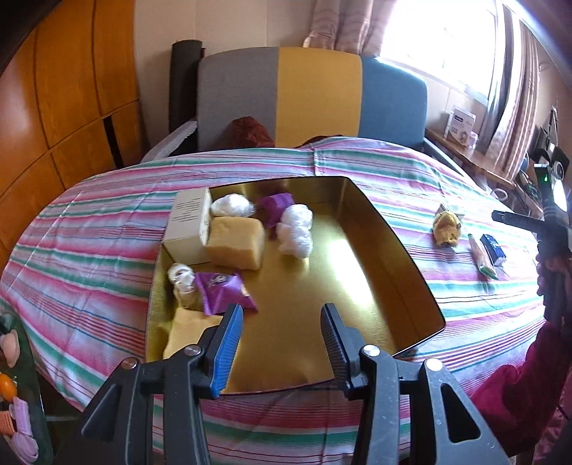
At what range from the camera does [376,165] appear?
0.465 m

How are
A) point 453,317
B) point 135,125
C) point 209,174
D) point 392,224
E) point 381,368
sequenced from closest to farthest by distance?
point 381,368, point 453,317, point 392,224, point 209,174, point 135,125

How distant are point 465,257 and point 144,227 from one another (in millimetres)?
582

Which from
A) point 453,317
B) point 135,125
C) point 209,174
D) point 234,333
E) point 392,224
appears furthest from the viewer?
point 135,125

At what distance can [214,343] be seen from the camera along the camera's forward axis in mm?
81

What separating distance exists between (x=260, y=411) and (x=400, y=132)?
113.9cm

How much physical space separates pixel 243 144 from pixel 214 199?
0.609 metres

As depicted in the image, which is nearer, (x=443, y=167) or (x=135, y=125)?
(x=443, y=167)

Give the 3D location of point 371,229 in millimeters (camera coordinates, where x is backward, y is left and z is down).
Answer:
(-288, -125, -28)

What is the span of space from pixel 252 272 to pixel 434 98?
5.063ft

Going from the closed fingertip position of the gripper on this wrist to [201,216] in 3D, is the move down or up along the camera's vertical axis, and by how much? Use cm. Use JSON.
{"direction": "up", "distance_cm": 7.5}

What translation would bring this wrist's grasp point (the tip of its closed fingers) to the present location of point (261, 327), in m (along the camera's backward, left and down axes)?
(-0.089, 0.021, 0.047)

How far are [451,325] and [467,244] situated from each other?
0.223 meters

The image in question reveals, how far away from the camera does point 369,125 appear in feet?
2.731

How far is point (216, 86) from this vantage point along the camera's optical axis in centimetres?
76.1

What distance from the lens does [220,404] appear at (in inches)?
6.33

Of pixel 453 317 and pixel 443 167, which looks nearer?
pixel 453 317

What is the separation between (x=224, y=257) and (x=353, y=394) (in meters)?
0.214

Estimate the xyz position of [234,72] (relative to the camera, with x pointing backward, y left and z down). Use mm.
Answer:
(-724, 207, -784)

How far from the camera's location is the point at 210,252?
9.83 inches

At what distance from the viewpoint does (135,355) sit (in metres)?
0.184

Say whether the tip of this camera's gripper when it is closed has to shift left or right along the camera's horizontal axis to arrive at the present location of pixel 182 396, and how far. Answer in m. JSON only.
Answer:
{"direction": "left", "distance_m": 0.030}

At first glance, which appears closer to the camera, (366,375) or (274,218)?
(366,375)

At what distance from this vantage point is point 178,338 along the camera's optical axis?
16.7cm

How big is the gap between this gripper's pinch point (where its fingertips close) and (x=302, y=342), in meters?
0.101

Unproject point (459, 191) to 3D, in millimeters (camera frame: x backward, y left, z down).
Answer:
(-469, -520, -170)

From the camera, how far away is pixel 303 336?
0.213m
